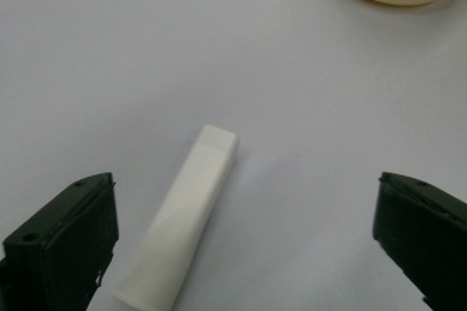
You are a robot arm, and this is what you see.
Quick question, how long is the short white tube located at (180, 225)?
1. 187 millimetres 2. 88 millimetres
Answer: 2
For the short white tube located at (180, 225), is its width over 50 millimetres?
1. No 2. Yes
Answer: 1
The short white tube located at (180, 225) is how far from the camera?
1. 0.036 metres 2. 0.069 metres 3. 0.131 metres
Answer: 3
